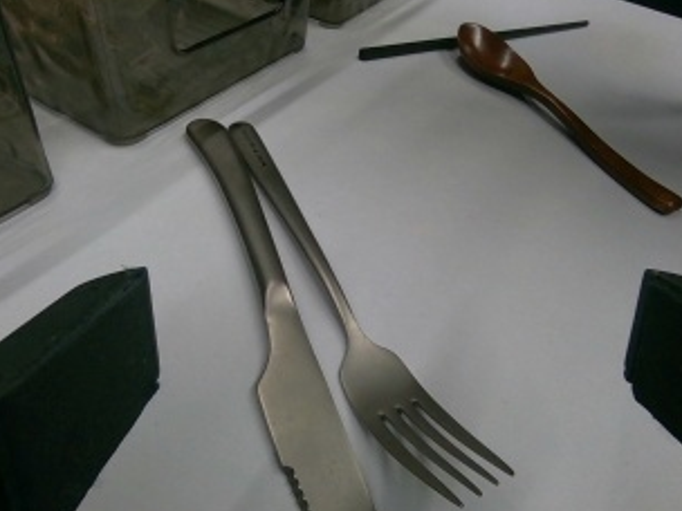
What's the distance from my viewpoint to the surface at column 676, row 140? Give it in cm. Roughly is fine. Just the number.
30
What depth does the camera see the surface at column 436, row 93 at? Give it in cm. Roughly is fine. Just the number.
30
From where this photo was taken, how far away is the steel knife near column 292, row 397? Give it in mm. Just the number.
151
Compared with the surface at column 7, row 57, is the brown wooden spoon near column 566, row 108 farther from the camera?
yep
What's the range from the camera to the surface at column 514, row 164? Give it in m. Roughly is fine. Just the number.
0.26
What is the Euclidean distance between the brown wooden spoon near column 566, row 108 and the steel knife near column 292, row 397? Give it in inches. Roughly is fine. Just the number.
9
